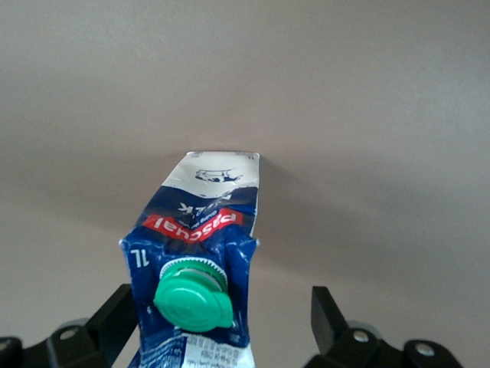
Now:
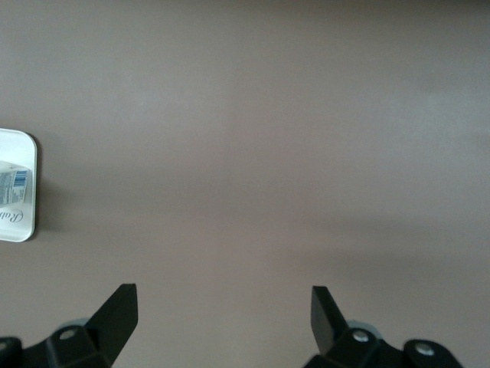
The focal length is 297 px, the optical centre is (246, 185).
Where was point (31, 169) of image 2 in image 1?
out of view
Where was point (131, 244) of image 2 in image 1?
[41, 276]
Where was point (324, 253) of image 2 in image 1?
hidden
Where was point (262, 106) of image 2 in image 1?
[297, 86]
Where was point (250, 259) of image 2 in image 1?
hidden
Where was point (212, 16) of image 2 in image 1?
out of view
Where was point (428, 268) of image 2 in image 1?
out of view
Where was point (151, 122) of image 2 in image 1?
[83, 79]
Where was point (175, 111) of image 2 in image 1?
[130, 66]
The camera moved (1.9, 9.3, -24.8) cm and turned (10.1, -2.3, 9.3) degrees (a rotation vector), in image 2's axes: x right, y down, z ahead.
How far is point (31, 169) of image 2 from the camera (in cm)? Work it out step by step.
Match in image 1: out of view, so can't triangulate
Depth by eye ≈ 56.7 cm
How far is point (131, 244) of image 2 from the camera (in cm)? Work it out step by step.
Match in image 1: (41, 276)
Lens distortion: small
Without the rotation = (41, 276) rotated by (-10.1, 2.3, -9.3) degrees = (65, 368)
Shift in y = 368 − 244 = 124 px
Pixels from centre = 368 − 185 = 183 px
Depth = (focal length × move down − pixels from centre × move ahead) / shift = (297 × 9.3 − 183 × (-24.8)) / 124 = (2762.1 − (-4538.4)) / 124 = 7300.5 / 124 = 58.9 cm
